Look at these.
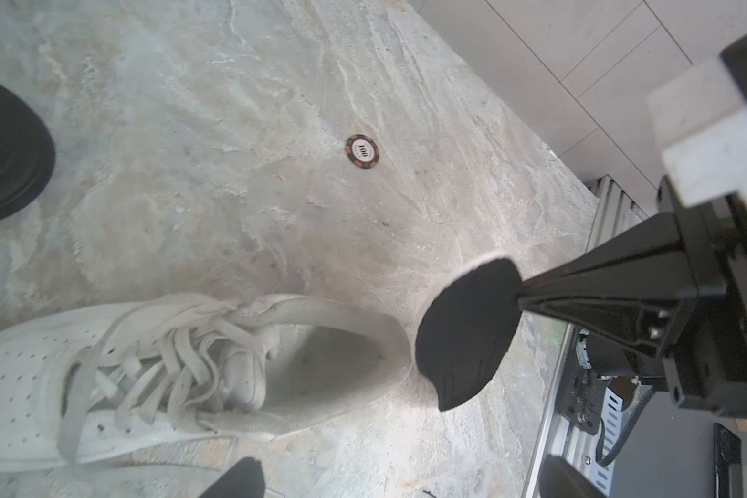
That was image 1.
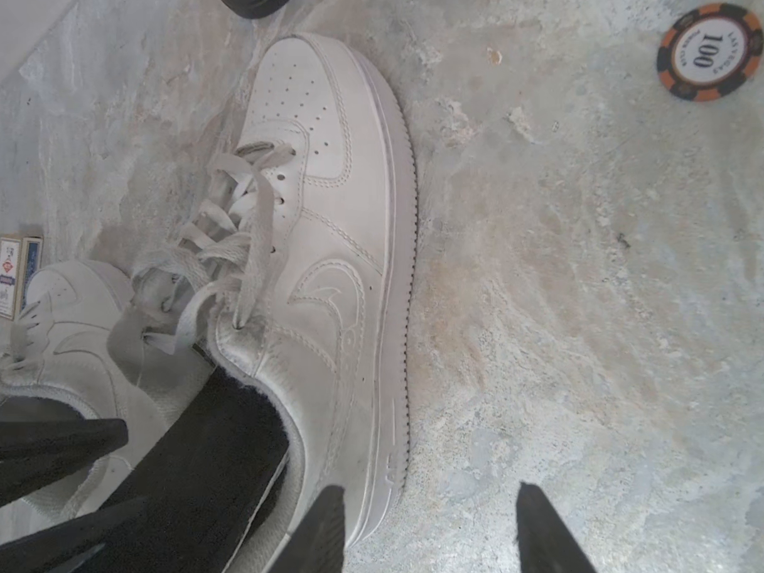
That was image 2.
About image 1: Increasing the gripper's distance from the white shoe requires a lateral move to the right.
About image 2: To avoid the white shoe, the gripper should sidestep right.
